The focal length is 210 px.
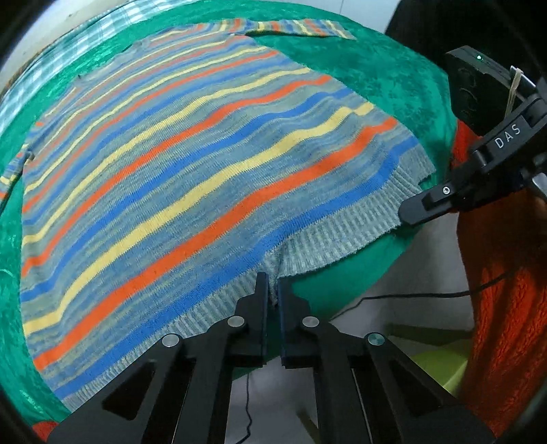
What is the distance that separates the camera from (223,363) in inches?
2.36

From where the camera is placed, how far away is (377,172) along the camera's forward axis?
0.15m

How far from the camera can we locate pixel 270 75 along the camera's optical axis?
0.20 metres

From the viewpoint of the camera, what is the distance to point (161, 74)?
0.20 metres

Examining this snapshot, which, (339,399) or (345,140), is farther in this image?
(345,140)

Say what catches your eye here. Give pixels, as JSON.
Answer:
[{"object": "sweater", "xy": [191, 178]}, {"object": "blanket", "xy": [359, 68]}]

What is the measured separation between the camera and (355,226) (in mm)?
134

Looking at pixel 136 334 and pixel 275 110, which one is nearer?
pixel 136 334

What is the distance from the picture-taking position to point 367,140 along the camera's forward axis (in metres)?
0.16

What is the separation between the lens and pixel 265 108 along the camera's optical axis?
17.2cm

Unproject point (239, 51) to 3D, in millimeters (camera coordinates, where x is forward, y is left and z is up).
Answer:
(221, 42, 247)

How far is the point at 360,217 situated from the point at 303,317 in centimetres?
8.4

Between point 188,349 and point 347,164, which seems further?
point 347,164

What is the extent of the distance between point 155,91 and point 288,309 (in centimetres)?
26.4

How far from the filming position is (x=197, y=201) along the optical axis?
0.14m

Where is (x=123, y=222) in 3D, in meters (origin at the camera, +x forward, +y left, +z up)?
(0.136, 0.111, 0.004)

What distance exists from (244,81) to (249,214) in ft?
0.53

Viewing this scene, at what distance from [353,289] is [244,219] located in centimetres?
8.3
